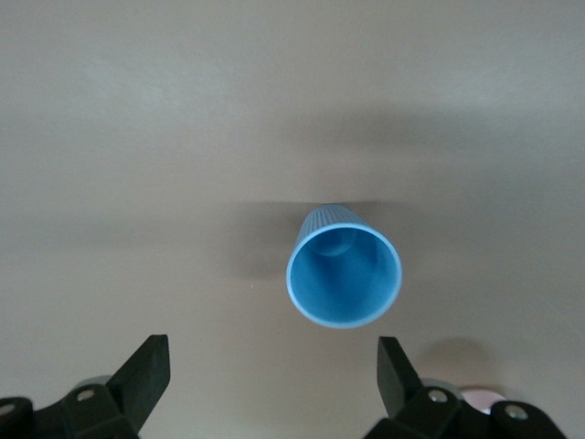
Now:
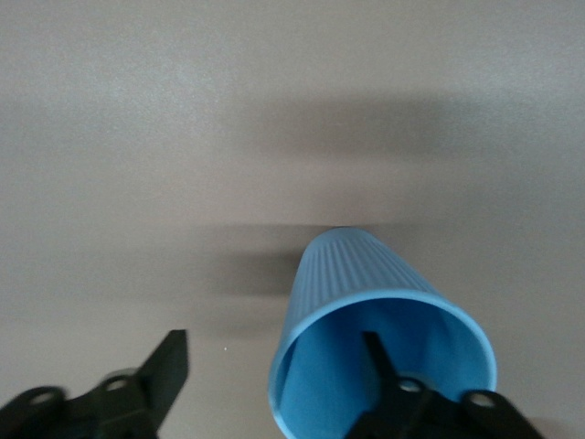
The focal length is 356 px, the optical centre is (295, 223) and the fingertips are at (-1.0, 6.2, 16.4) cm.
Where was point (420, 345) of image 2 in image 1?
[369, 271]
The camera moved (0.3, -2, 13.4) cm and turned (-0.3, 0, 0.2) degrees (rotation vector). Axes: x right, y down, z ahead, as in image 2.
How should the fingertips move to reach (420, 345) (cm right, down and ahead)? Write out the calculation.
Match in image 1: (369, 271)
Lens distortion: small
Without the rotation = (369, 271) rotated by (0.3, 0, -0.2) degrees = (369, 269)
Shift in y = 269 - 345 = -76 px
Pixels from centre = 269 - 223 = 46 px
Depth = (focal length · move down - pixels from centre · move ahead) / shift = (356 · (-2) - 46 · 13.4) / (-76) = (-712 - 616.4) / (-76) = -1328.4 / (-76) = 17.5 cm
Right of the camera = (x - centre x) · depth / focal length = (420 - 295) · 17.5 / 356 = 6.1 cm
Down from the camera = (y - centre y) · depth / focal length = (345 - 223) · 17.5 / 356 = 6.0 cm
From the fingertips = (right, down, depth) - fingertips = (6.1, 6.0, 17.5) - (-1.0, 6.2, 16.4) = (7.1, -0.2, 1.1) cm
If I closed now, would that point be between the fingertips? no
